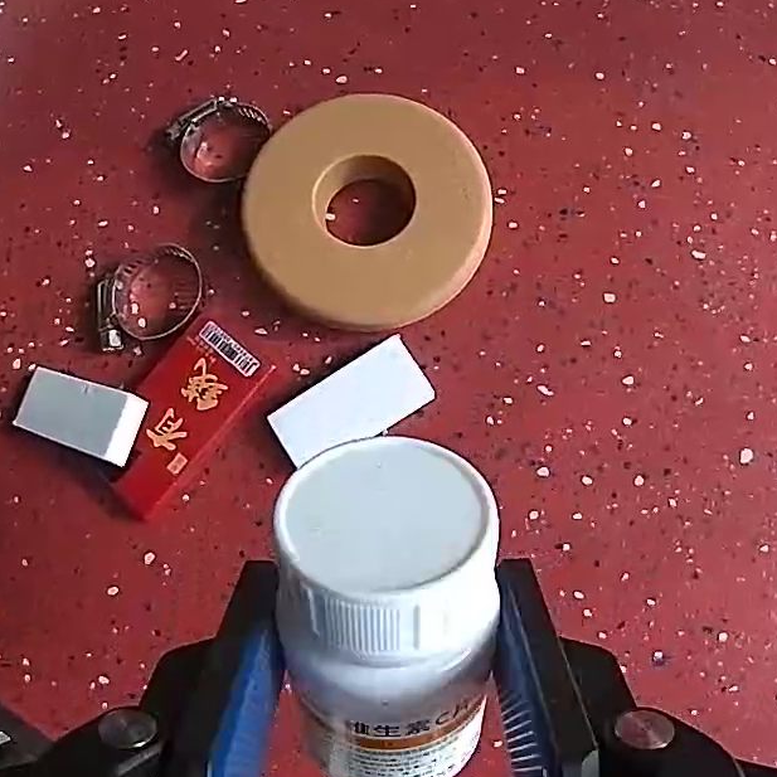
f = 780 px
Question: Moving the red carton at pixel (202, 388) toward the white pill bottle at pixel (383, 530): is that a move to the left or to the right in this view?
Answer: Right.

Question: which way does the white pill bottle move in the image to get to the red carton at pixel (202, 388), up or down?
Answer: Up.

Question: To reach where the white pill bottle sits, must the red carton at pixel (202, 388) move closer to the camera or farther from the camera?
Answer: Closer.

